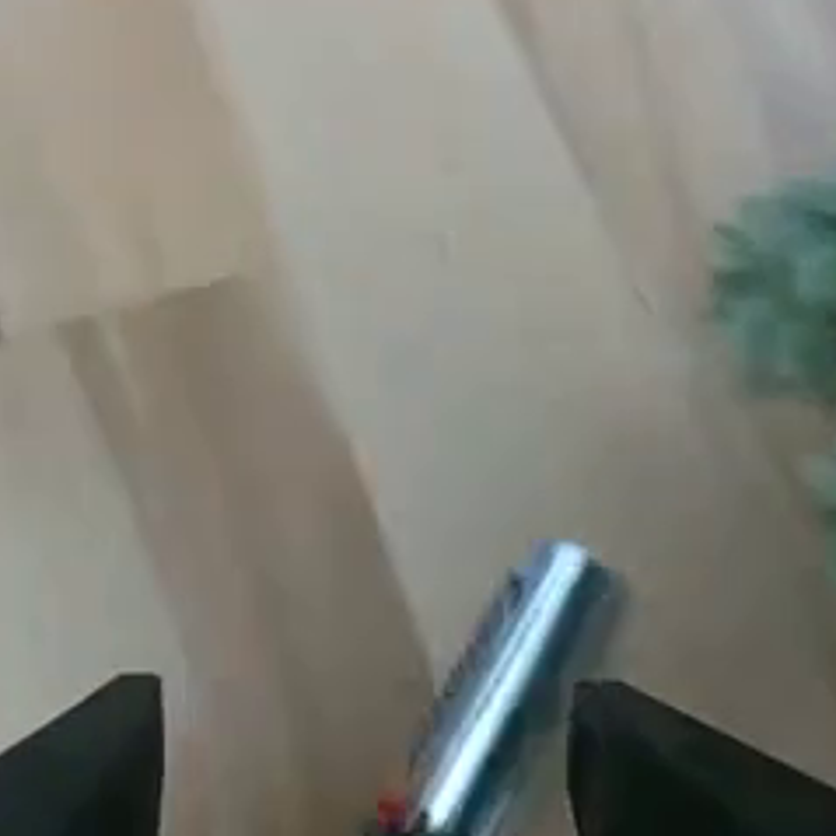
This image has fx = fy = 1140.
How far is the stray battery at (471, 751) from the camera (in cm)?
13.2
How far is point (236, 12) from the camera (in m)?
0.17
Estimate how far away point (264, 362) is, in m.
0.15
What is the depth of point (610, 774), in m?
0.09
